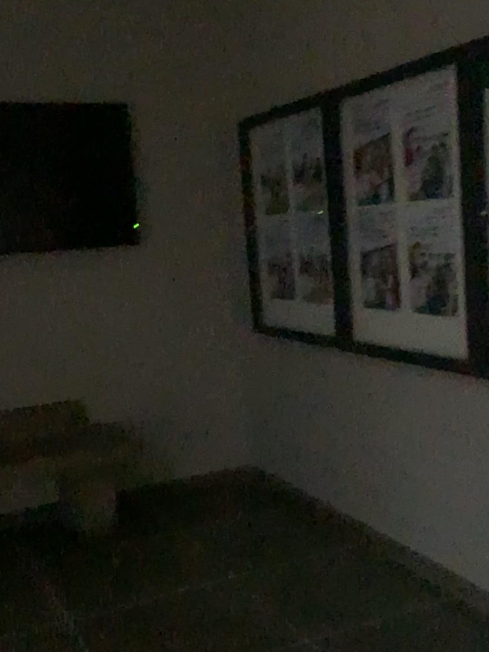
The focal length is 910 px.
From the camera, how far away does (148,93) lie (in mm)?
4833

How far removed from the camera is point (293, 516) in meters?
4.54

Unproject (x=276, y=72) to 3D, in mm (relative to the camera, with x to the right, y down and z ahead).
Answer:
(157, -1238, 4423)

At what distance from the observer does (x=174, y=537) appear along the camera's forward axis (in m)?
4.32

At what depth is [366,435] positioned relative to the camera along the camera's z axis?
3.99 m

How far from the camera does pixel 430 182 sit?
10.9ft

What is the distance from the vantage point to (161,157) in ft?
16.1

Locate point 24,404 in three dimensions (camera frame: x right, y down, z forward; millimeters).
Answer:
(-1132, 408, 4715)

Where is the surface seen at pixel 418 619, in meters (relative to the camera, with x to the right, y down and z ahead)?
(0.62, 1.05, 3.24)

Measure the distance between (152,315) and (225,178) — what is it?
2.77 feet

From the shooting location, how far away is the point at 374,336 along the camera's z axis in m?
3.83

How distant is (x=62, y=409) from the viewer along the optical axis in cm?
476

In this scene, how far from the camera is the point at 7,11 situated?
4504mm
